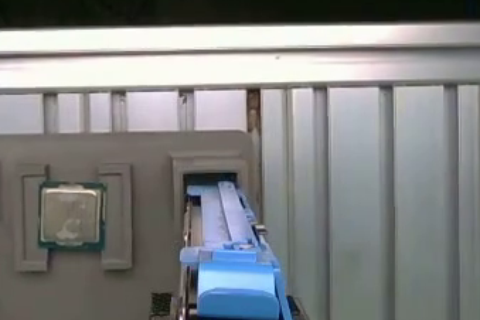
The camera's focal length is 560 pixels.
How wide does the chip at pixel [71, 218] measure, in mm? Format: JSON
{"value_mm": 36}

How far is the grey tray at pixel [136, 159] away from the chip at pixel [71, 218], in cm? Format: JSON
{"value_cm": 4.9}

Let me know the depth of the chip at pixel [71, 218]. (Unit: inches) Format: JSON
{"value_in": 12.2}

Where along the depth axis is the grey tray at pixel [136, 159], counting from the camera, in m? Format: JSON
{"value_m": 0.321}

